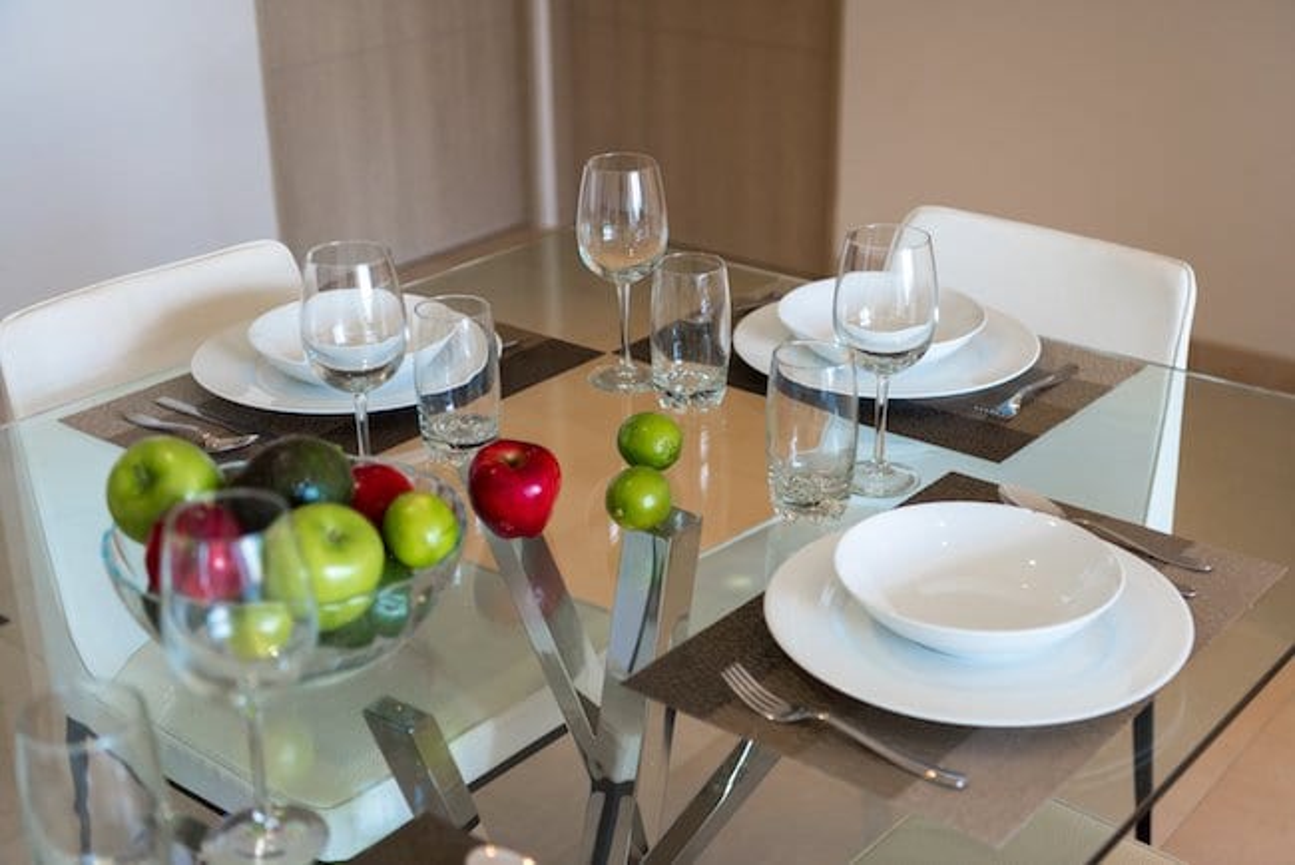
* **the woven brown placemat at x=963, y=750 real-world length:** 0.39 m
* **the white stacked plate at x=977, y=618 size along longest axis:** 0.27 m
* **camera-to-shallow white bowl at x=977, y=576 distance:** 1.79 m
